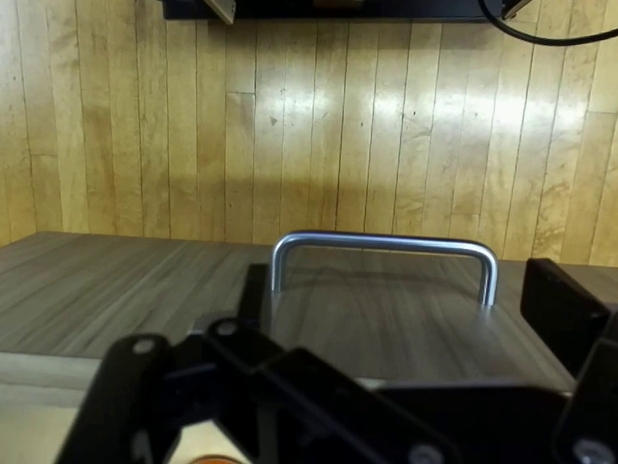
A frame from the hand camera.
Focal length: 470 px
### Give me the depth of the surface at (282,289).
22.1 cm

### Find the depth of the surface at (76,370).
15.6 cm

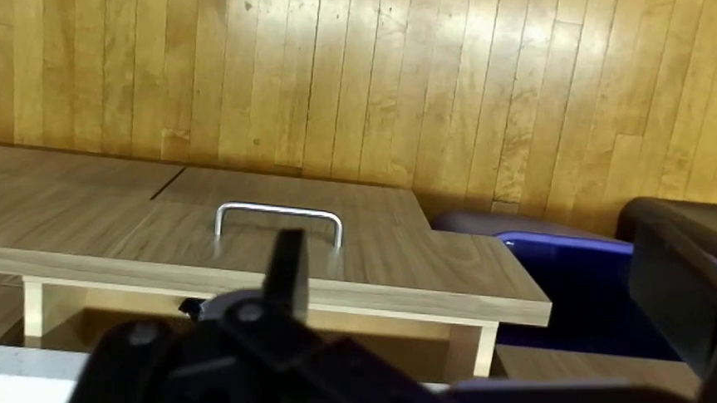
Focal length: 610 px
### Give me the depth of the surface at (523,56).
121.9 cm

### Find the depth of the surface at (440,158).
127.0 cm

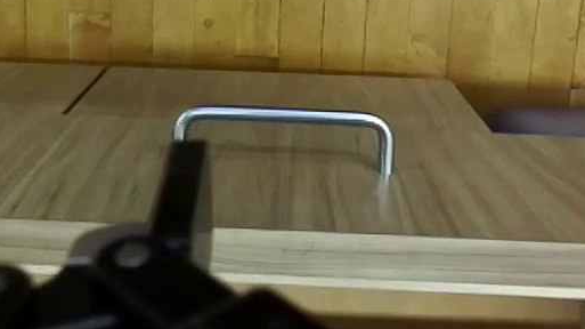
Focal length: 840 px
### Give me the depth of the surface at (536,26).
113.9 cm

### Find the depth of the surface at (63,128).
46.8 cm

